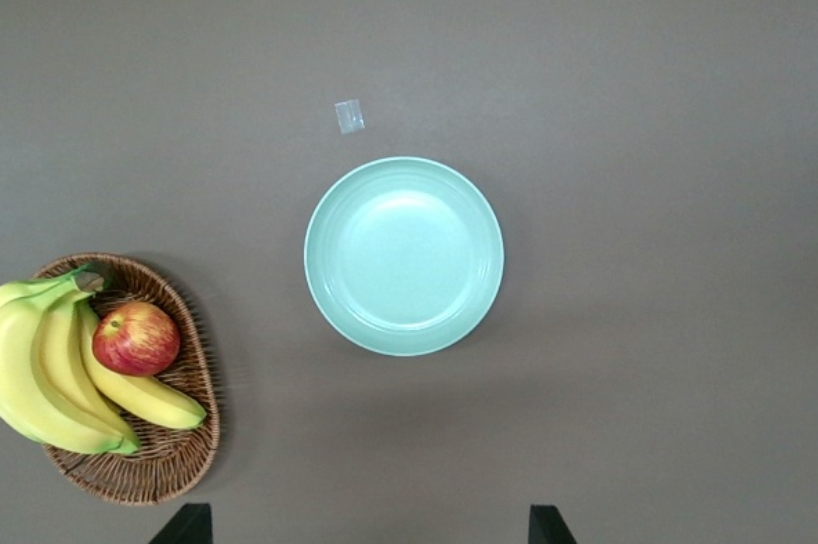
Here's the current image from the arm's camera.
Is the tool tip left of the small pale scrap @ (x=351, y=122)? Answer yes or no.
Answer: No.
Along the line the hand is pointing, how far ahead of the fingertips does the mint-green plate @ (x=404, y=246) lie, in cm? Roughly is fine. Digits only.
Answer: 39
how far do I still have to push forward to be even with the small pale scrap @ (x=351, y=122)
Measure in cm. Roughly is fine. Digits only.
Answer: 39
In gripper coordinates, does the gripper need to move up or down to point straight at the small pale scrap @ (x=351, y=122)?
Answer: up
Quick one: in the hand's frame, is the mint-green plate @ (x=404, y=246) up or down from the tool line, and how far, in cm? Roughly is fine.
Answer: up by 10
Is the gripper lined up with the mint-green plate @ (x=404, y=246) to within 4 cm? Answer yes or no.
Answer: No.
